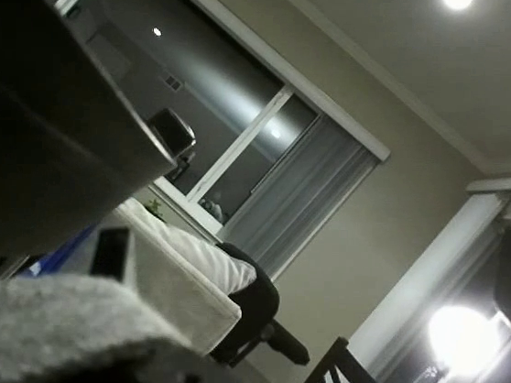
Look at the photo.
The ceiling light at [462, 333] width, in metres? 0.143
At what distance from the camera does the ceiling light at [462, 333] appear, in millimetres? 1524
